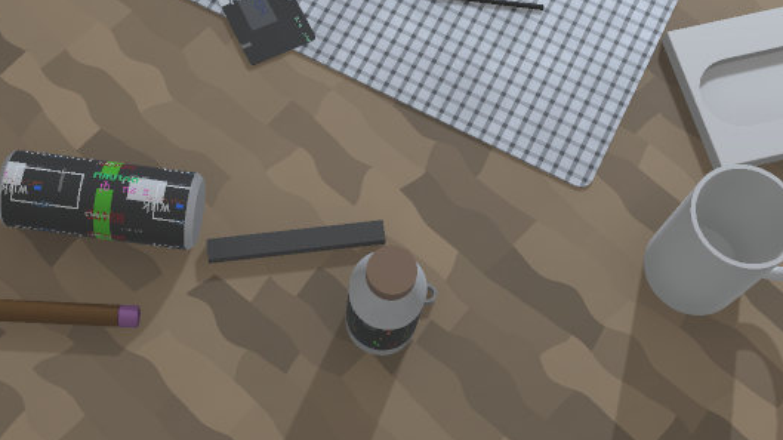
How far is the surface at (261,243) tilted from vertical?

Around 90°.

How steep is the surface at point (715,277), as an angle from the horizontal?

Around 90°.

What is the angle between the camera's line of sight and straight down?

Around 20°.

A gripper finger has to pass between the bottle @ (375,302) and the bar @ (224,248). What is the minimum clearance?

Around 1.2 in.

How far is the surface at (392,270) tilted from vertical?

Around 90°.

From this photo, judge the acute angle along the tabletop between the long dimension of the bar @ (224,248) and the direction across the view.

Around 8°.

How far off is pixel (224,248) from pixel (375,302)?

Around 5.7 in.

